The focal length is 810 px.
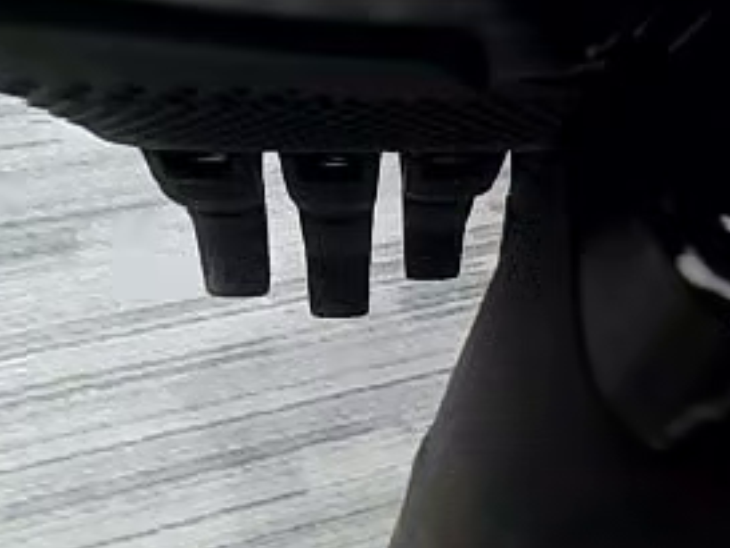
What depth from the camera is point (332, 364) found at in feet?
1.84

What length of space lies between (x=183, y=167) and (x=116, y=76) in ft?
0.15

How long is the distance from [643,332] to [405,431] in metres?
0.49

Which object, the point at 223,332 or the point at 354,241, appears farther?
the point at 223,332

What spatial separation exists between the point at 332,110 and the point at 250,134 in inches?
0.42

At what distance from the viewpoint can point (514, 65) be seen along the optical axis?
0.223ft

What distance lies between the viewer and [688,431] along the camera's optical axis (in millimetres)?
69

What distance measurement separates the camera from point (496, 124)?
7.6 centimetres

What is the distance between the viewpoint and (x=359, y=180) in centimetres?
11.6

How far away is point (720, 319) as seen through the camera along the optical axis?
63mm

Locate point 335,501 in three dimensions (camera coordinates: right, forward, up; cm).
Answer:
(-1.9, 52.8, -14.8)

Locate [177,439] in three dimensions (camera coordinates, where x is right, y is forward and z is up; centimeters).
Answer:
(-12.2, 53.8, -10.9)

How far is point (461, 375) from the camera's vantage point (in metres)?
0.09

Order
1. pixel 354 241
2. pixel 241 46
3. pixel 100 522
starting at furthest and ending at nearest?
pixel 100 522, pixel 354 241, pixel 241 46

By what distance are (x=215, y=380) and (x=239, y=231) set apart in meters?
0.42

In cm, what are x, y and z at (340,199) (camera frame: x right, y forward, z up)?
(-0.4, 12.3, 1.1)

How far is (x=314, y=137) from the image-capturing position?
0.278ft

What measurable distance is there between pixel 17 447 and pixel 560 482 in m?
0.52

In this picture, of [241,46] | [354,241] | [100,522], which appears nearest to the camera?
[241,46]

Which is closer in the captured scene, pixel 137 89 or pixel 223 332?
pixel 137 89

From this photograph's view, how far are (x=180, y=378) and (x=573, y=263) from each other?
0.51 metres

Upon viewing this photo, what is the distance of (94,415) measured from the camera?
541 mm

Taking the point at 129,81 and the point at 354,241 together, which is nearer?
the point at 129,81
